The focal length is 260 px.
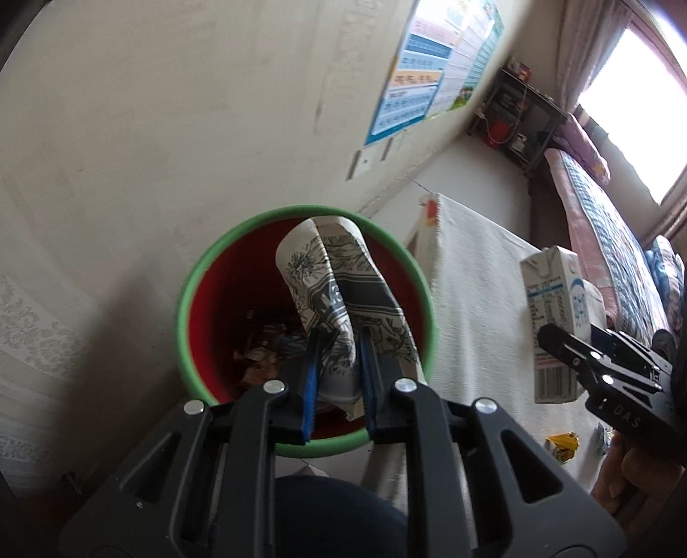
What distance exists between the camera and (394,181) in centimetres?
101.5

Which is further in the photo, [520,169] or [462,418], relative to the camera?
[520,169]

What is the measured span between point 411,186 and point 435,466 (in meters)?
1.28

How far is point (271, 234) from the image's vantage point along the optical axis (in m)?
0.29

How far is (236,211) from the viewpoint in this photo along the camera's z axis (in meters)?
0.35

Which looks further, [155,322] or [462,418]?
[155,322]

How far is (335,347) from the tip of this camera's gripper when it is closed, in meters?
0.03

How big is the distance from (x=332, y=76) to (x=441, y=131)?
3.496ft

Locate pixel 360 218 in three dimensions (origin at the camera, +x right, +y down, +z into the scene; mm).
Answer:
(20, -55, 285)

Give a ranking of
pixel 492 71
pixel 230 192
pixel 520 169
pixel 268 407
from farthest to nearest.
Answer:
pixel 520 169
pixel 492 71
pixel 230 192
pixel 268 407

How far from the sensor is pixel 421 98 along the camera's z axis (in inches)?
24.82

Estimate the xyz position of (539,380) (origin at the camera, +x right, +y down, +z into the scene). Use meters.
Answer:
(0.140, 0.079, 0.136)

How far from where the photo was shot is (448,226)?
0.38 metres

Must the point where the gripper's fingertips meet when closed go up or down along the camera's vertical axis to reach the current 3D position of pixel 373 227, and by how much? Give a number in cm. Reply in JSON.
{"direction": "up", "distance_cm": 8.0}

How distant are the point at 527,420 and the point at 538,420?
2.7 centimetres

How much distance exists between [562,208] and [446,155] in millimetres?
824

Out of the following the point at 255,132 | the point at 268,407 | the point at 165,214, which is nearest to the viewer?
the point at 268,407

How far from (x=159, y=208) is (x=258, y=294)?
17.9 centimetres

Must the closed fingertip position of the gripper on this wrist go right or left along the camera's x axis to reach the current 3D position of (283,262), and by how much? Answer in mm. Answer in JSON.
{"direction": "left", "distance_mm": 27}

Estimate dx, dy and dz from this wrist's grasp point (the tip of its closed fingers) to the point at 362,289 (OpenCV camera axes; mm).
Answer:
(9, -26, -14)

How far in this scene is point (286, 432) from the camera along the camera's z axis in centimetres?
6.2

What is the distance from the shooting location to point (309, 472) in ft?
1.59

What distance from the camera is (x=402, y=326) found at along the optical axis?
4.46 inches

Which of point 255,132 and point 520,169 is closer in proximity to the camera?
point 255,132

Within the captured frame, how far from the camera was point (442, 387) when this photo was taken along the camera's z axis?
0.24 metres

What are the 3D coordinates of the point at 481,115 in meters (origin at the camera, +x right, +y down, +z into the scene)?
(1.179, -1.308, 1.737)

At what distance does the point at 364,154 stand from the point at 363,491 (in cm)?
62.5
